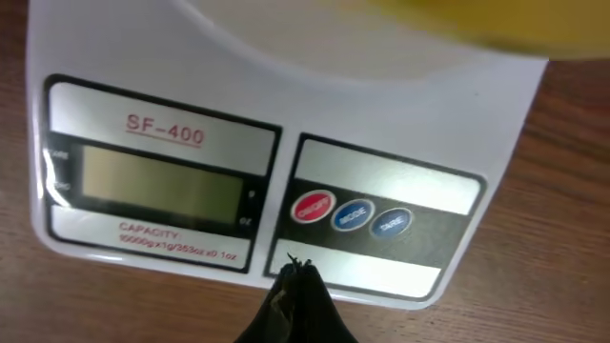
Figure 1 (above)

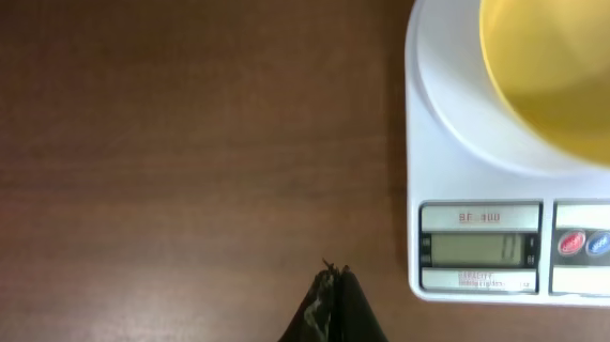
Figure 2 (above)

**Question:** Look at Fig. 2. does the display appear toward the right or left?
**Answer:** right

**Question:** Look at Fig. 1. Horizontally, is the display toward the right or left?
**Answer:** left

